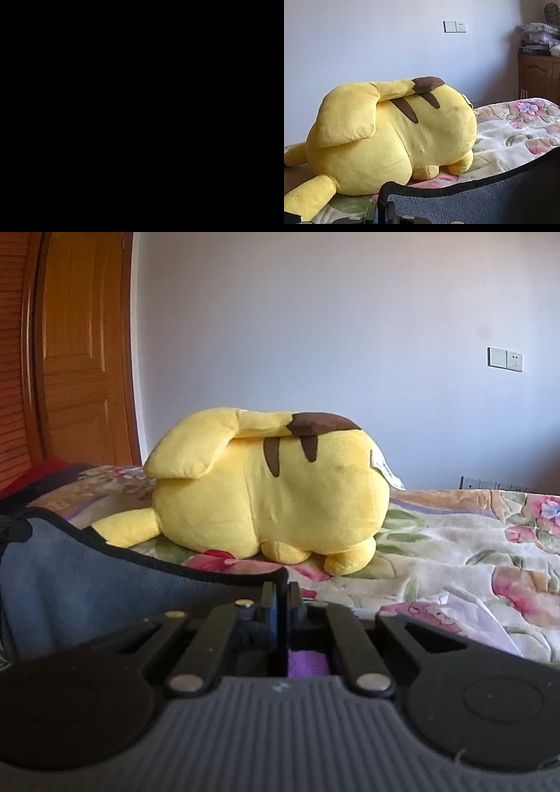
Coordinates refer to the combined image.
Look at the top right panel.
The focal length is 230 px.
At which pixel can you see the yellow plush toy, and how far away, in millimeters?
(393, 140), 422 millimeters

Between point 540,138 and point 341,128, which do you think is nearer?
point 341,128

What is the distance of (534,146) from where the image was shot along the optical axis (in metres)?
0.582

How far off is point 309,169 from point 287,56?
38.99 inches

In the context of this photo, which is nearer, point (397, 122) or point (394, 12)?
point (397, 122)

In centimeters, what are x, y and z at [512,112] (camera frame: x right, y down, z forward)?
(35.0, -1.0, 82.1)

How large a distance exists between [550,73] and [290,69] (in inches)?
67.22

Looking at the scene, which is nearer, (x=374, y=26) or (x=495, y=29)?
(x=374, y=26)

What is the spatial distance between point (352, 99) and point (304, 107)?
1069mm

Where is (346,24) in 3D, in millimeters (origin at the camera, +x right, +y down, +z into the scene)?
(-436, -556, 1250)

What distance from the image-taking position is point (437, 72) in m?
1.510

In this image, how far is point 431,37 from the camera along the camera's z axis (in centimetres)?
144.4

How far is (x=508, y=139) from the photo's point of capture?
0.649m

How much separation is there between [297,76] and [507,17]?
157.2cm

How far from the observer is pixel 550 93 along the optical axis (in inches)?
56.09

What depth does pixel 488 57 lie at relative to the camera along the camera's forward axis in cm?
160.6

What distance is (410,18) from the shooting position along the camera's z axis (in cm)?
136.9

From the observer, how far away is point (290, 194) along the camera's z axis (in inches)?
12.13
